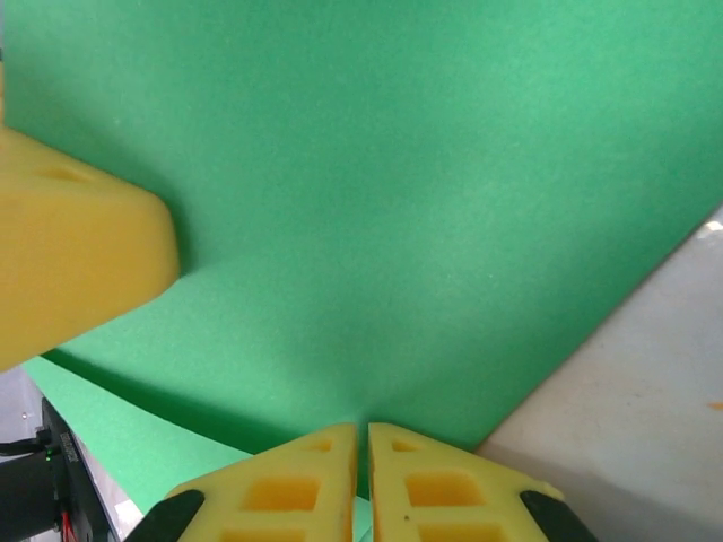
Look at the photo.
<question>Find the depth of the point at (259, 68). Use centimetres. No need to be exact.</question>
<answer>8 centimetres</answer>
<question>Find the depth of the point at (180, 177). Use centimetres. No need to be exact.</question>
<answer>10 centimetres</answer>
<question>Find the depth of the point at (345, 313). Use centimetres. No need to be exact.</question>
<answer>9 centimetres</answer>
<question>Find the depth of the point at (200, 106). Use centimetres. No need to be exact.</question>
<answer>9 centimetres</answer>
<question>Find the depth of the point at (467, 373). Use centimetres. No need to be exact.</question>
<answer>8 centimetres</answer>
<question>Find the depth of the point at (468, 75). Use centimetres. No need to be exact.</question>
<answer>7 centimetres</answer>
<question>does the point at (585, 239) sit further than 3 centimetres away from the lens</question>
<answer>Yes</answer>
